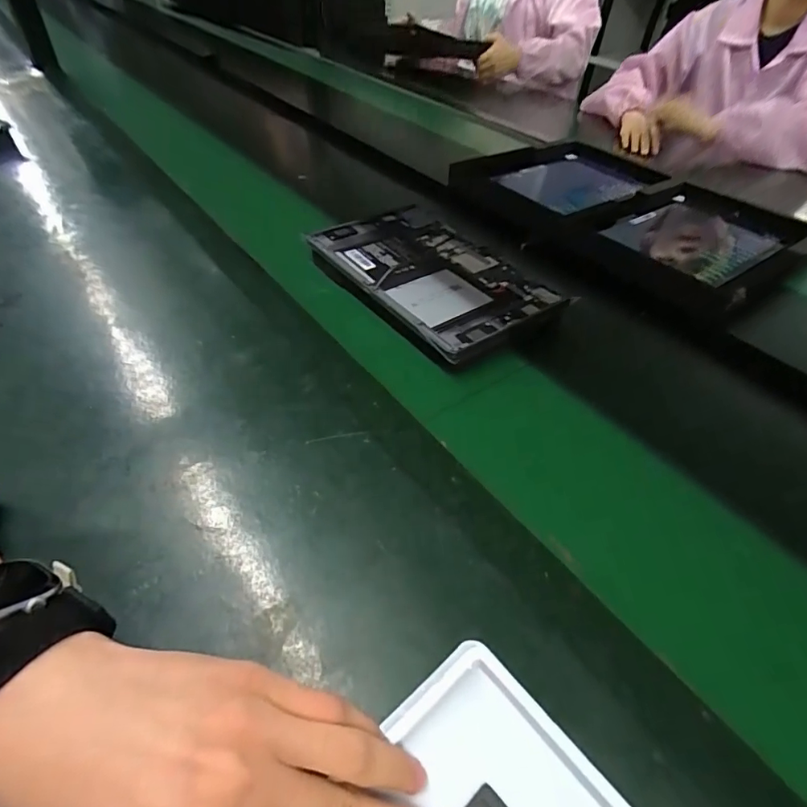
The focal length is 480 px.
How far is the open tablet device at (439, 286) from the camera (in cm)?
51.4
